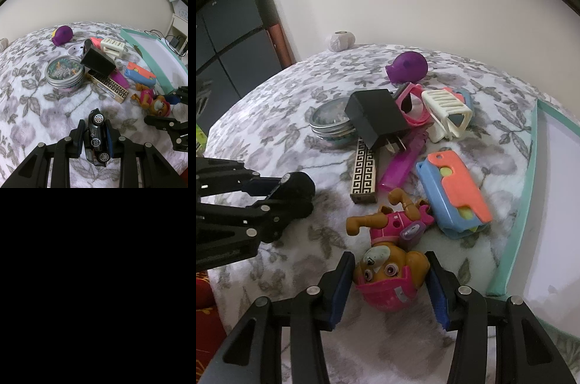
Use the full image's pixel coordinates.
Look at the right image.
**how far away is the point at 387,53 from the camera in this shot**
Around 41.3 centimeters.

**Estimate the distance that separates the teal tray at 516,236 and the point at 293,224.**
Around 18.0 centimeters.

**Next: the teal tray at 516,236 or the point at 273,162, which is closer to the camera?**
The teal tray at 516,236.

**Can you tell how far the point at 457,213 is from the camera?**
Around 11.6 centimeters.

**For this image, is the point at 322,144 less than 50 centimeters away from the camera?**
Yes.

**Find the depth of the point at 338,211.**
Around 15.0 centimeters.

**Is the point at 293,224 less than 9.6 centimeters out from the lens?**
No.

